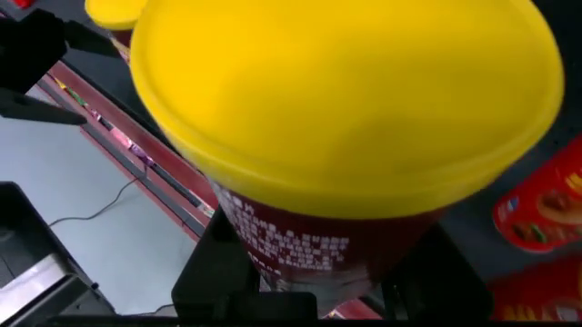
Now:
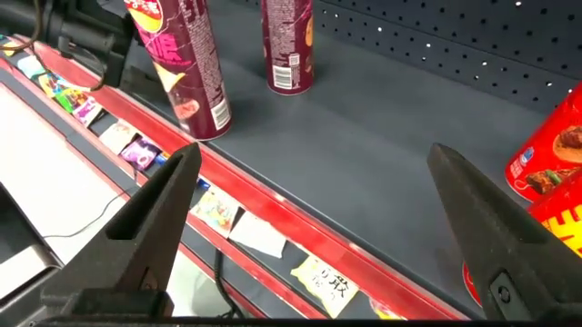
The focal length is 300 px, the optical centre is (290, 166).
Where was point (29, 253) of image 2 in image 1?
[49, 263]
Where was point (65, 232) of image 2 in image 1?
[84, 215]
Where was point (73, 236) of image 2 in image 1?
[91, 219]
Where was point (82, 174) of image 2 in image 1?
[96, 158]
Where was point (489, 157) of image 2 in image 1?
[480, 195]
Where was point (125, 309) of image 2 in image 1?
on the gripper
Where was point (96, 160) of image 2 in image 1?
[109, 145]
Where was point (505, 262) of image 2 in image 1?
on the gripper
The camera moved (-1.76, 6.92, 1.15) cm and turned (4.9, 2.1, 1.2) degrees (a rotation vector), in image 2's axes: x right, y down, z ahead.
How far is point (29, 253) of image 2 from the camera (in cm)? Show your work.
In image 1: (49, 263)
Lens distortion: small
Corrected for the turn = (49, 263) rotated by (-4.9, -2.1, -1.2) degrees = (24, 301)
Shift in y = 301 - 253 = 48 px
Pixels from centre = 301 - 166 = 135 px
Depth = (focal length * move down - pixels from centre * move ahead) / shift = (300 * 6.92 - 135 * 1.15) / 48 = (2076 - 155.25) / 48 = 1920.75 / 48 = 40.0 cm
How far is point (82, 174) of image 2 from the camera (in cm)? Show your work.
In image 1: (96, 158)
Lens distortion: small
Corrected for the turn = (96, 158) rotated by (-4.9, -2.1, -1.2) degrees = (80, 188)
Shift in y = 188 - 174 = 14 px
Pixels from centre = 188 - 166 = 22 px
Depth = (focal length * move down - pixels from centre * move ahead) / shift = (300 * 6.92 - 22 * 1.15) / 14 = (2076 - 25.3) / 14 = 2050.7 / 14 = 146.5 cm
